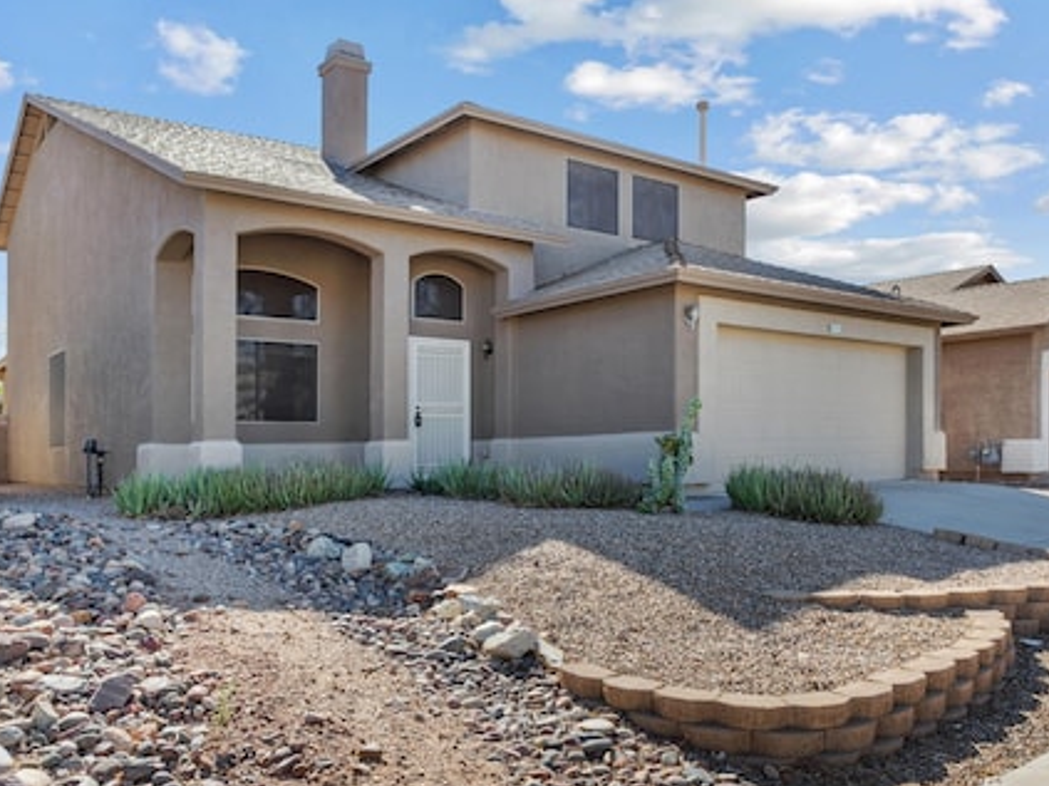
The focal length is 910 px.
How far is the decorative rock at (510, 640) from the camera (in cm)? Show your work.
Edges: (483, 654), (537, 634)
True span ≈ 32.8 cm
Span in pixels = √((537 - 483)² + (654 - 634)²) = 58 px
Distance = focal length × true span / span in pixels = 910 × 32.8 / 58 = 514.6 cm
